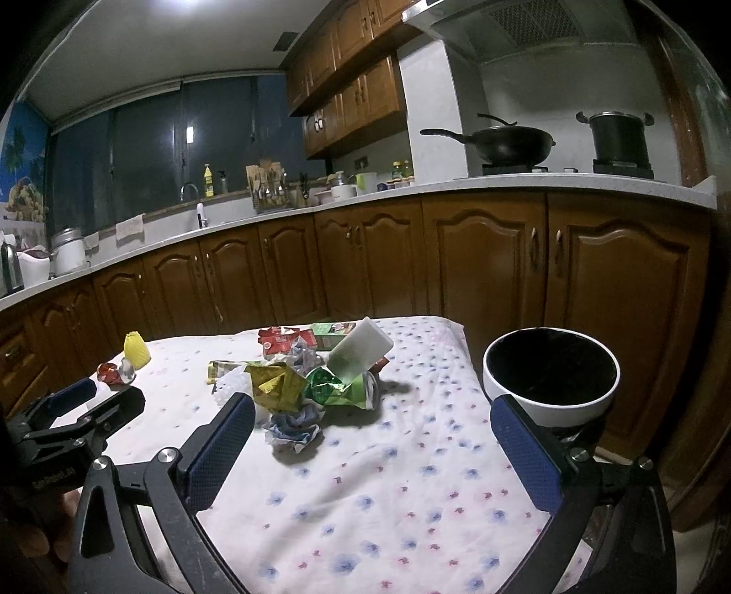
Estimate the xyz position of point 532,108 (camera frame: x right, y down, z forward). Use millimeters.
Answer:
(728, -922, 855)

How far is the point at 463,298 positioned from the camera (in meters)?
0.897

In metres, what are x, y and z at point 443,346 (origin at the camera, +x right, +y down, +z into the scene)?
(0.117, 0.055, 0.446)

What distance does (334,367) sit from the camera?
1.117ft

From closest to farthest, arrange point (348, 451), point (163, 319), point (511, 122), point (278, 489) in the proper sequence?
1. point (278, 489)
2. point (348, 451)
3. point (511, 122)
4. point (163, 319)

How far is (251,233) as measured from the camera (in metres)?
1.450

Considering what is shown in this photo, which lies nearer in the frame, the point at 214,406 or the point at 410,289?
the point at 214,406

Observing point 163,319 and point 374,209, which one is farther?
point 163,319

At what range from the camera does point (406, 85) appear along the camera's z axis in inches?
42.61

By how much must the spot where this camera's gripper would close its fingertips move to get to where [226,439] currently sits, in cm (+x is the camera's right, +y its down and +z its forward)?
(-5.1, 0.7, -4.9)

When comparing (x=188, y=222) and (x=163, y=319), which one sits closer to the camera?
(x=163, y=319)

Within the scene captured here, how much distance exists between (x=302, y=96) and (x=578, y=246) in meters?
2.114

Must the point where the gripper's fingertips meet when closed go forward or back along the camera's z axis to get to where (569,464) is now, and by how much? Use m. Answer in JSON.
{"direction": "back", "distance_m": 0.073}

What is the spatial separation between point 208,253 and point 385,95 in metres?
1.293

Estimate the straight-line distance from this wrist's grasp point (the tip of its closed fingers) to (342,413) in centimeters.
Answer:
21.6

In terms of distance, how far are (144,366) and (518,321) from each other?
0.984 meters

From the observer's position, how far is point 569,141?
31.17 inches

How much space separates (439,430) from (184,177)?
2.338 meters

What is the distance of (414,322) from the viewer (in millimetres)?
553

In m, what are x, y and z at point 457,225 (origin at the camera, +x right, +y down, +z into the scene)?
(0.270, -0.275, 0.822)

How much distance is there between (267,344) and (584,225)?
2.341 feet

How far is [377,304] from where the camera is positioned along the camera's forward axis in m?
1.339

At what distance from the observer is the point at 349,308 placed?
1.594 metres

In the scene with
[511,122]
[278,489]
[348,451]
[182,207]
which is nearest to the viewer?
[278,489]

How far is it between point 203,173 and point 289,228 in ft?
3.280

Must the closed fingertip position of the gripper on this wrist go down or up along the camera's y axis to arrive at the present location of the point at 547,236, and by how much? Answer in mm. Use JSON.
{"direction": "up", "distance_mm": 230}

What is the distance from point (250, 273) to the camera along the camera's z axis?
149.5cm
